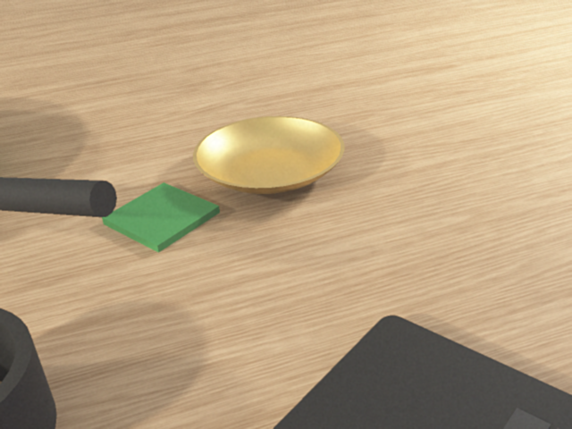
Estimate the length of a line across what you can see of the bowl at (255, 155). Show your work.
True span ≈ 11.6 cm
Opposite edges: (193, 155), (342, 155)
Span in pixels = 342 - 193 = 149 px
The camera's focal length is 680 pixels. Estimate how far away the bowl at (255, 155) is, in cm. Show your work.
Depth = focal length * true span / span in pixels = 680 * 11.6 / 149 = 52.9 cm
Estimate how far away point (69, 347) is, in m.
0.387
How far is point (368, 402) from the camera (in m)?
0.326
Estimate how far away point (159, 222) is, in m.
0.479
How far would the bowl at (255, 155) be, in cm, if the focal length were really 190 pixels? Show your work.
Depth = focal length * true span / span in pixels = 190 * 11.6 / 149 = 14.8 cm
